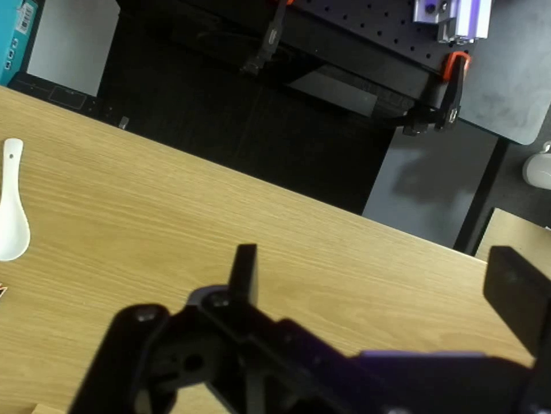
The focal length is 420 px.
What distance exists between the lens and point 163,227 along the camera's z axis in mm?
550

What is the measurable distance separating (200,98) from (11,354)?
2.945 ft

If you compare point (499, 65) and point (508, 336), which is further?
point (508, 336)

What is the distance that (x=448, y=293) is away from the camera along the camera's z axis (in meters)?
0.645

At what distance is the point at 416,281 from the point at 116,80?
100.9 centimetres

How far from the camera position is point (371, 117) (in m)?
1.373

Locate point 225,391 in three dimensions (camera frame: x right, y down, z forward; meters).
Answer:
(-0.013, 0.049, 0.112)

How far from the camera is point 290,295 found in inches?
23.67

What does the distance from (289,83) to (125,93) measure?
47.3cm

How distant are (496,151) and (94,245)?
77.5 cm

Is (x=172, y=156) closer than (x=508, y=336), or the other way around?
(x=172, y=156)

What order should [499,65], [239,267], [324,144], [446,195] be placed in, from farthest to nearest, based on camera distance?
[324,144], [446,195], [499,65], [239,267]

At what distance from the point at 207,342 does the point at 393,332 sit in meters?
0.584

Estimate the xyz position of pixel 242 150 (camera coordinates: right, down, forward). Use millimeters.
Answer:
(-102, -175, 1322)

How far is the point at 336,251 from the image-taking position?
0.603 metres

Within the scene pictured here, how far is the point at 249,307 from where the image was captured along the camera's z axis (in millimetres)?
113

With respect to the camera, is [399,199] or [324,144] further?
[324,144]

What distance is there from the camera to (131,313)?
0.107 metres

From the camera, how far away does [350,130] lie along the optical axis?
1.368m

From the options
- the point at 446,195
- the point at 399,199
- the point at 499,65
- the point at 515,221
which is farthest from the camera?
the point at 399,199

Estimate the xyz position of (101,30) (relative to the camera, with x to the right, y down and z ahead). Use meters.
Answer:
(-0.402, -0.408, 1.000)

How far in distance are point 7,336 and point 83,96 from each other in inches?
12.33

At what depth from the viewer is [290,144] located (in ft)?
4.406
